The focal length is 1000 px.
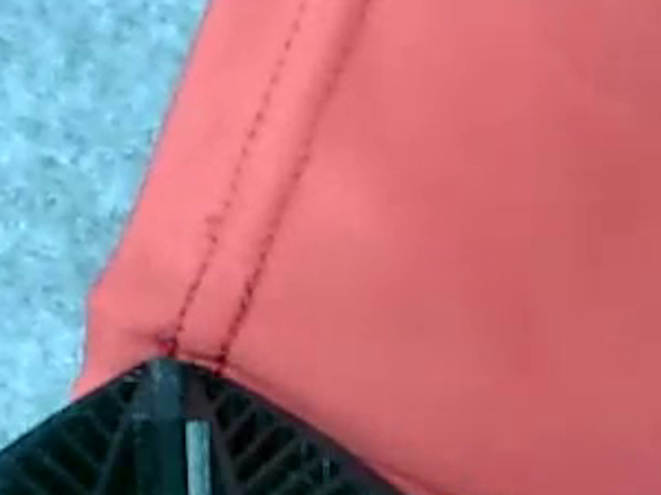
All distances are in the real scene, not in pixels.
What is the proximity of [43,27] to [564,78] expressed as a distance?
64 millimetres

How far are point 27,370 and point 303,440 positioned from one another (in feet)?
0.132

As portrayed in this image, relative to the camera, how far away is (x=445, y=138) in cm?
12.6

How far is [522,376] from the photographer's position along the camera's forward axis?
0.132 m

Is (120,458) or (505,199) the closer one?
(120,458)

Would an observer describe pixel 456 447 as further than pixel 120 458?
Yes

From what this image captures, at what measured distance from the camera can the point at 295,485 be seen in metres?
0.101

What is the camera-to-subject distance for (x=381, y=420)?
130 mm

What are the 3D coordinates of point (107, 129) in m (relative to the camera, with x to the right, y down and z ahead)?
(-0.028, -0.015, 0.123)

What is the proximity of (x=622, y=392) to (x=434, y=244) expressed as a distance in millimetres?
31

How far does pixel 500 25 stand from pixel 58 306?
0.213ft

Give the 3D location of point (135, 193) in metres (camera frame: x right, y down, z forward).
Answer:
(-0.024, -0.007, 0.124)

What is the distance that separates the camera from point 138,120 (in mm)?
123

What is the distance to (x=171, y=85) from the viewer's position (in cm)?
12.4

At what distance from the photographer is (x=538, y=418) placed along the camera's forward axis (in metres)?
0.132

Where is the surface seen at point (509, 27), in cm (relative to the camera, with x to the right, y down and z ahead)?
(2.2, -2.7, 12.6)

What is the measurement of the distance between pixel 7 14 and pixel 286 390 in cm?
5.8

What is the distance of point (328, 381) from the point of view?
12.8 cm

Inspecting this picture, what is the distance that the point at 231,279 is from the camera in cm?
12.4

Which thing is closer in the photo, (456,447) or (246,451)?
(246,451)
